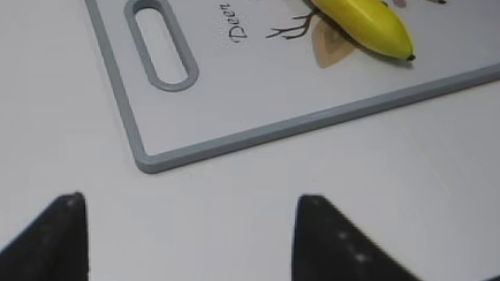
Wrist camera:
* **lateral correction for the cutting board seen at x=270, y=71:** right
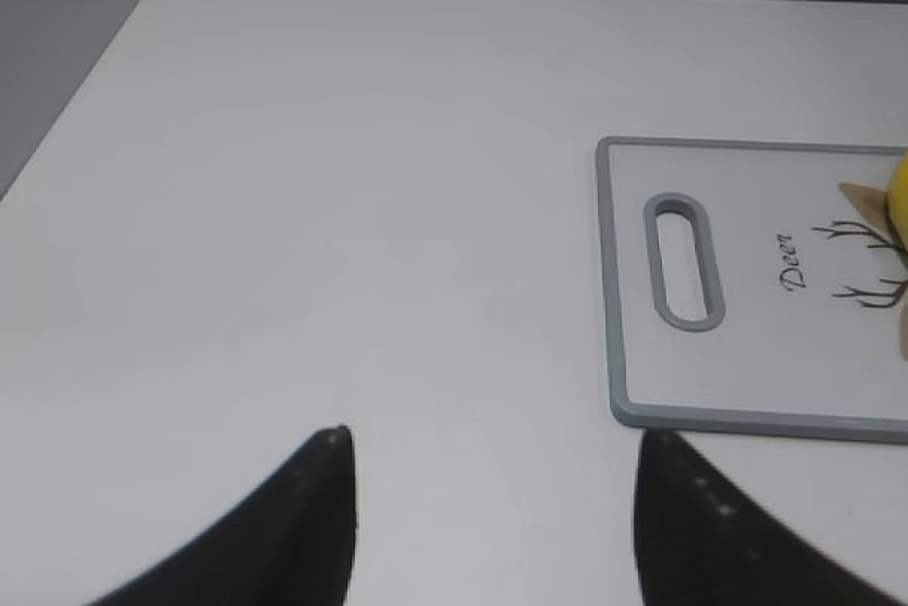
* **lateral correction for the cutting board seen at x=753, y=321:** right
